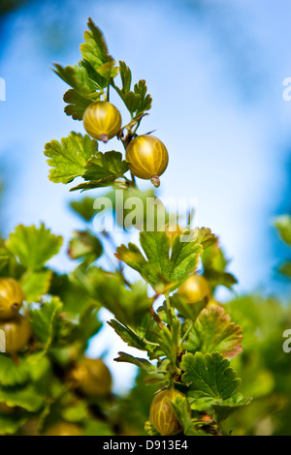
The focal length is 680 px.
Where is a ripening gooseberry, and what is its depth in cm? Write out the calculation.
Pixel: (147, 158)
Edges: (139, 136), (157, 186)
Apparent span = sqrt((157 - 139)**2 + (186 - 136)**2) = 53 px
Physical span ~ 2.0 cm
Distance from the camera = focal length * physical span / apparent span = 680 * 2.0 / 53 = 25.7 cm
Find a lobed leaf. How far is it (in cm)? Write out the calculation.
Pixel: (33, 245)
Edges: (5, 242), (59, 248)
Apparent span = sqrt((59 - 5)**2 + (248 - 242)**2) = 54 px
Physical span ~ 2.7 cm
Distance from the camera = focal length * physical span / apparent span = 680 * 2.7 / 54 = 34.0 cm
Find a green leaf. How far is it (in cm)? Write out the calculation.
Pixel: (164, 257)
Edges: (119, 259), (213, 240)
Apparent span = sqrt((213 - 119)**2 + (259 - 240)**2) = 96 px
Physical span ~ 3.5 cm
Distance from the camera = focal length * physical span / apparent span = 680 * 3.5 / 96 = 24.8 cm
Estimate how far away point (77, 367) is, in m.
0.33
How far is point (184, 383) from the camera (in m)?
0.24
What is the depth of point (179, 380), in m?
0.25
